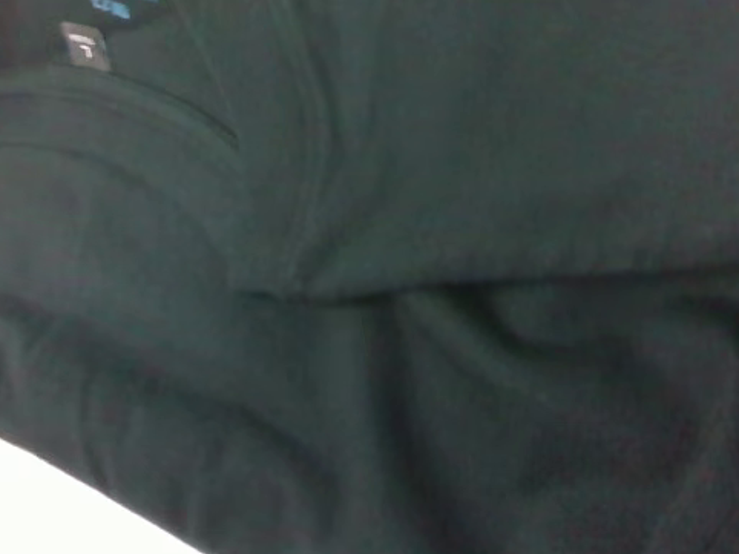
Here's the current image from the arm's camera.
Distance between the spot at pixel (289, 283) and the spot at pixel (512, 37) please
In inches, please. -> Around 3.8 inches.
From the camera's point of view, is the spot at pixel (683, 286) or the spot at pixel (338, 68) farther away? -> The spot at pixel (338, 68).
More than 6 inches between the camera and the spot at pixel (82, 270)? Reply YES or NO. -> YES.
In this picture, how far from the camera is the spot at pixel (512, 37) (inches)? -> Around 9.6 inches.
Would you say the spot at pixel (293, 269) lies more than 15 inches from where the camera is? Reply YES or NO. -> NO.
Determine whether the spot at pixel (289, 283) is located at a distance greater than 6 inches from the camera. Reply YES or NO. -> YES.
